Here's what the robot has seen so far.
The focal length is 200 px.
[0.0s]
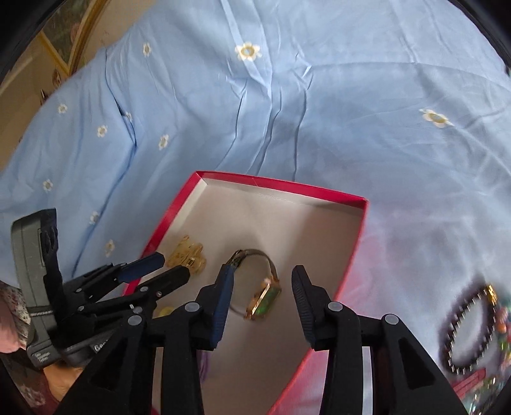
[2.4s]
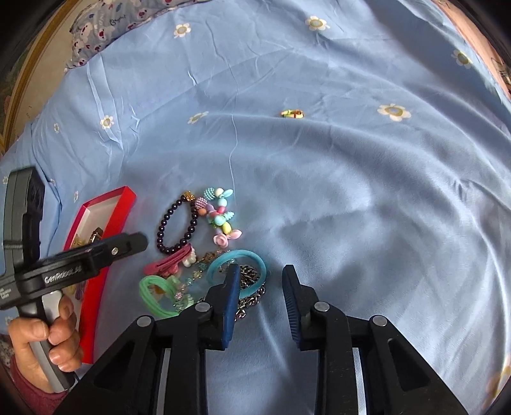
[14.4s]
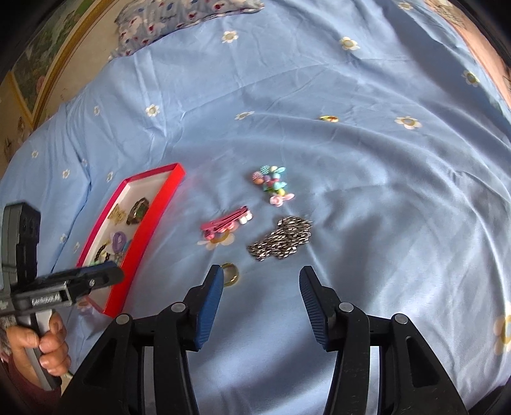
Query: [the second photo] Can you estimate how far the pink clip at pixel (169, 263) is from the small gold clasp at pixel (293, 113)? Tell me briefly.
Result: Estimated: 22.4 cm.
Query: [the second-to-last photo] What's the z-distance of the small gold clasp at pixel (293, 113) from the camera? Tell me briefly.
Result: Its depth is about 22.3 cm.
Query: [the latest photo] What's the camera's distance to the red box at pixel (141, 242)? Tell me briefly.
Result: Maybe 24.8 cm.
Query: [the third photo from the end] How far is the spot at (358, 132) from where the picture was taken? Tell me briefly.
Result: Estimated at 19.4 cm.
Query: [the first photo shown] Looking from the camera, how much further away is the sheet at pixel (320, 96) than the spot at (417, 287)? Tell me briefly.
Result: Roughly 15.2 cm farther from the camera.
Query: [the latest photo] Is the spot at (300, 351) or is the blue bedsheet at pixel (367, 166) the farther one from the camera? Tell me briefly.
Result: The blue bedsheet at pixel (367, 166) is further away.
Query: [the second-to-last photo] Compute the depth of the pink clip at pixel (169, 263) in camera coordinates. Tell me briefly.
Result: It's 16.5 cm away.
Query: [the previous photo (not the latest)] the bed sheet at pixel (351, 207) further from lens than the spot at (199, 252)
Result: no
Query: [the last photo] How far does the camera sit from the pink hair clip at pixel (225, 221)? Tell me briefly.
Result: About 21.9 cm.
